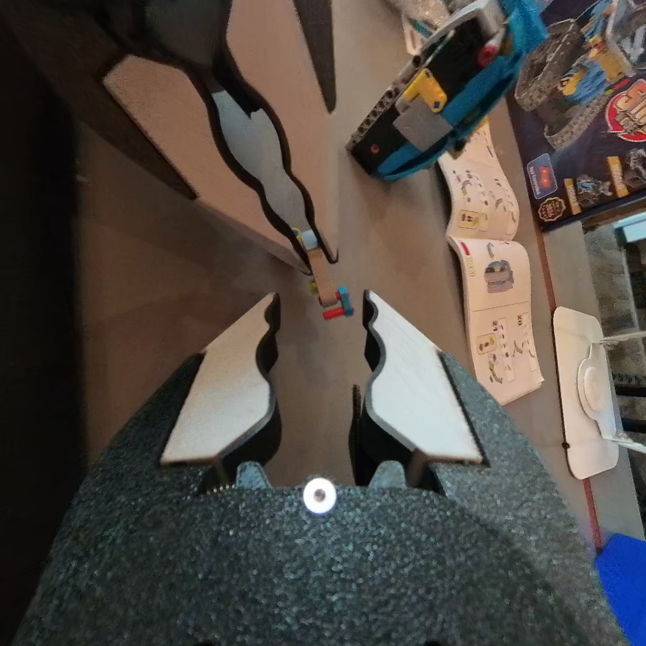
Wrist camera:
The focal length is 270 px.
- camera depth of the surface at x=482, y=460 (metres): 0.061
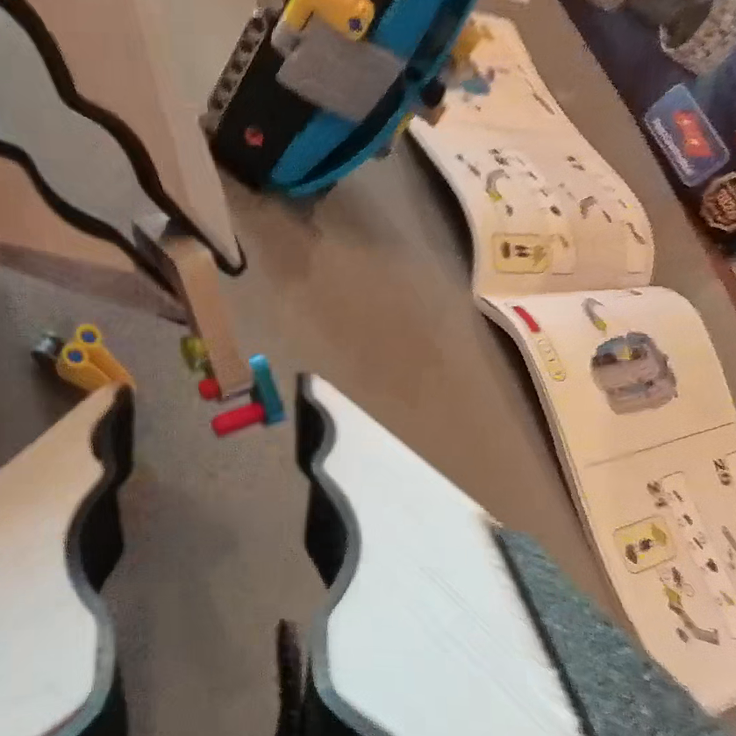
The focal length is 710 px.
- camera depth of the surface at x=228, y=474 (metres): 0.215
